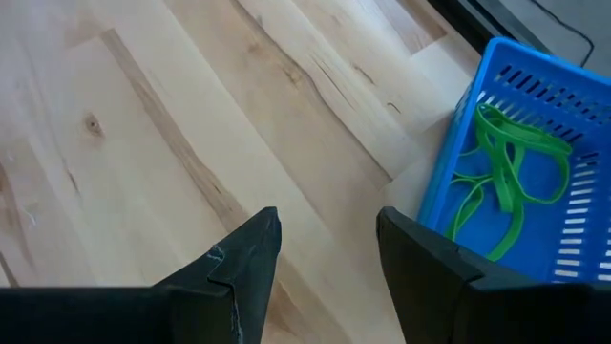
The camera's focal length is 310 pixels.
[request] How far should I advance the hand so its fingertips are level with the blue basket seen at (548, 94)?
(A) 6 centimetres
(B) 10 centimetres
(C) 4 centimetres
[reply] (B) 10 centimetres
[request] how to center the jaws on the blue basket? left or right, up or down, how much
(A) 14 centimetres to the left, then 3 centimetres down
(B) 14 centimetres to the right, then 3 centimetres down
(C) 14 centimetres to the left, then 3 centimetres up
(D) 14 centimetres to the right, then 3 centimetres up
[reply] (D) 14 centimetres to the right, then 3 centimetres up
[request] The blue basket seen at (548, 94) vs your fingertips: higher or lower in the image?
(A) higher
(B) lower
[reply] (A) higher
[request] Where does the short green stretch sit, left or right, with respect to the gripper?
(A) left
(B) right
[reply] (B) right
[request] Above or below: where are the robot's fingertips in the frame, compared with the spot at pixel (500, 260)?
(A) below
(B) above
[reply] (B) above
